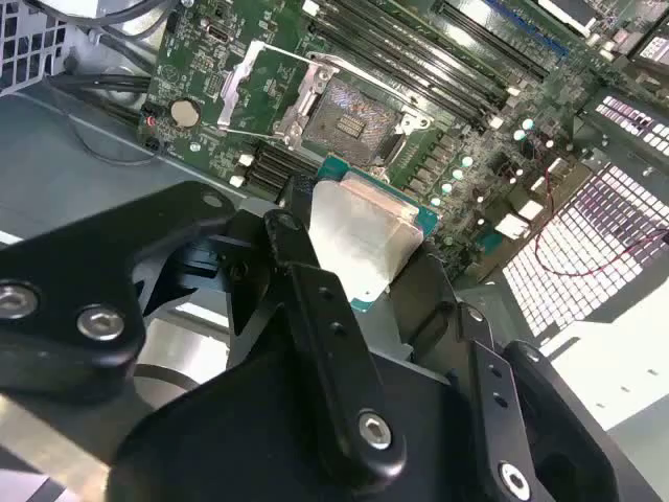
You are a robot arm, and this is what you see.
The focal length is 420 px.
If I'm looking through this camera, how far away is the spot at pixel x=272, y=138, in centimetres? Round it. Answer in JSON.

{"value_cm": 32}

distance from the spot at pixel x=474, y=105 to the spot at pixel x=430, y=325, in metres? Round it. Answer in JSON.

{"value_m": 0.23}

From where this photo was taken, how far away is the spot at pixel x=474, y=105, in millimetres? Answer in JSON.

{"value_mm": 300}

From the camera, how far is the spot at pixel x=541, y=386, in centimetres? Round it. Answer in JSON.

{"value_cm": 10}

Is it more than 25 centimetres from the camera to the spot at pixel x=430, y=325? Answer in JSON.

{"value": false}

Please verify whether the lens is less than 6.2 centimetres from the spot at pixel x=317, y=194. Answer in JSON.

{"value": false}

